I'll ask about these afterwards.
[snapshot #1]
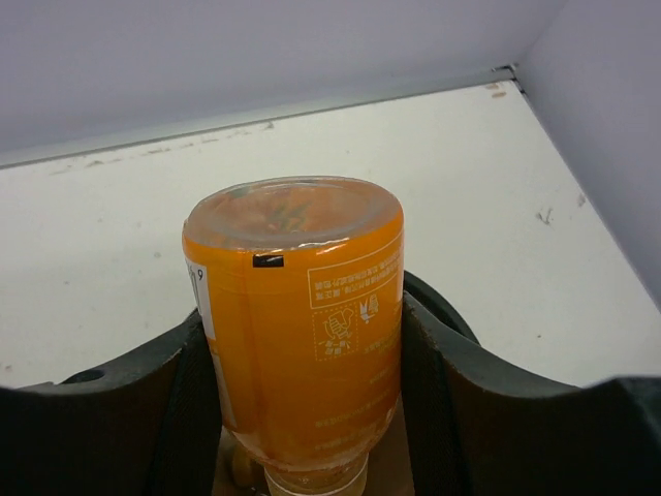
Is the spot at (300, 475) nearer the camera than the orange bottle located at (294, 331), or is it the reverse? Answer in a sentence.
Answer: Between the spot at (300, 475) and the orange bottle located at (294, 331), the lens is nearest to the orange bottle located at (294, 331).
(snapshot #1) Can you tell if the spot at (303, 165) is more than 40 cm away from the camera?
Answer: yes
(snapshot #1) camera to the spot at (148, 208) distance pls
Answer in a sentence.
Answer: From where the picture was taken, the spot at (148, 208) is about 49.6 cm away.
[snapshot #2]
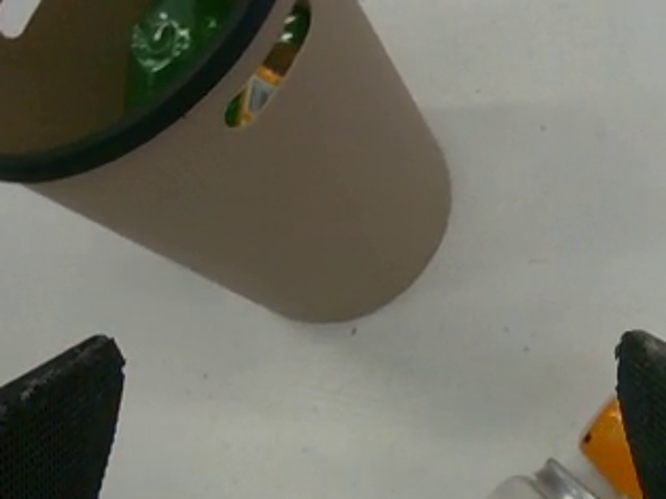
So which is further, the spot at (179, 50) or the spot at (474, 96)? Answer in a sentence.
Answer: Measured from the camera, the farther of the spot at (179, 50) and the spot at (474, 96) is the spot at (474, 96).
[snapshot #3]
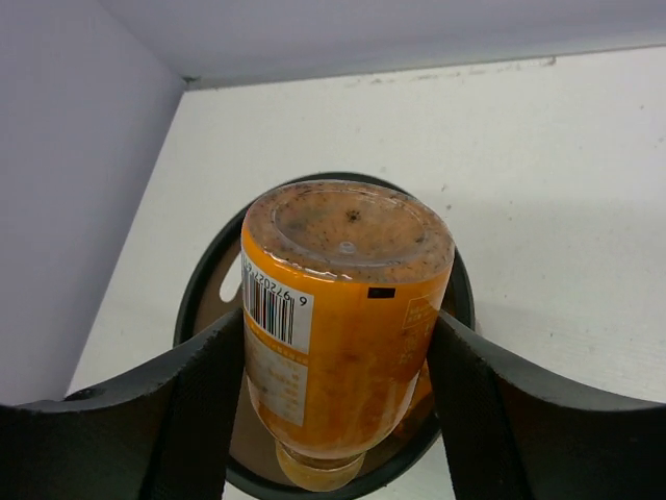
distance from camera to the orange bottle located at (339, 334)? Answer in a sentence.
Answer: From where the picture was taken, the orange bottle located at (339, 334) is about 10.5 cm away.
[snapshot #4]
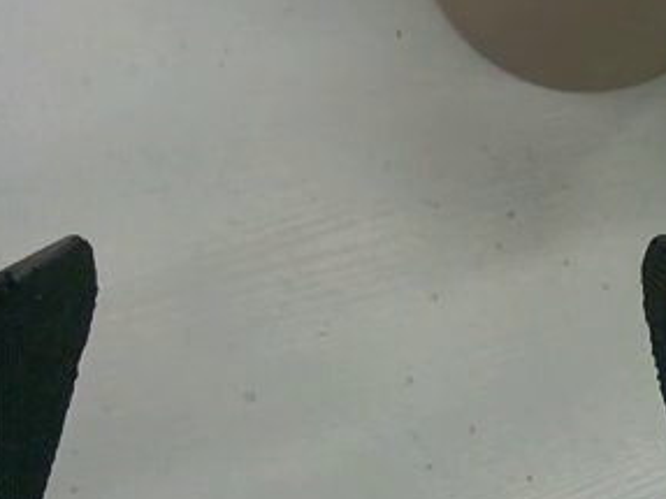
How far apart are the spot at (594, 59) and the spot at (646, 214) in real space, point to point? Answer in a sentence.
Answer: distance from the spot at (594, 59) to the spot at (646, 214) is roughly 7.9 cm
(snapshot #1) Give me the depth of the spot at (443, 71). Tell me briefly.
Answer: The spot at (443, 71) sits 68.1 cm from the camera.
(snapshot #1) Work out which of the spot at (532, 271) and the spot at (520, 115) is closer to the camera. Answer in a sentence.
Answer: In the depth comparison of the spot at (532, 271) and the spot at (520, 115), the closer one is the spot at (532, 271).
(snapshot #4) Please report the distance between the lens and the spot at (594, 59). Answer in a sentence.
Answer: The picture puts the spot at (594, 59) at a depth of 36.3 cm.
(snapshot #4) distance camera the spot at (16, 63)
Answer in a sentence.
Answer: The z-distance from the camera to the spot at (16, 63) is 39.9 cm.
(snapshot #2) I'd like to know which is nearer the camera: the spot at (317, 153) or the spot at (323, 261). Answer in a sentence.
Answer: Checking the spot at (317, 153) against the spot at (323, 261), the one with less depth is the spot at (317, 153).
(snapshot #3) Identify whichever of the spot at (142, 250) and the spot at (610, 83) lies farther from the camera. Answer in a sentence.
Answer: When the spot at (142, 250) and the spot at (610, 83) are compared by camera distance, the farther is the spot at (142, 250).
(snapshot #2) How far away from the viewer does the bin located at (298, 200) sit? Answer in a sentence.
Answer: The bin located at (298, 200) lies at roughly 39.2 cm from the camera.
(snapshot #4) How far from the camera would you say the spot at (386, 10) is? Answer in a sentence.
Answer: The distance between the lens and the spot at (386, 10) is 41.0 cm.
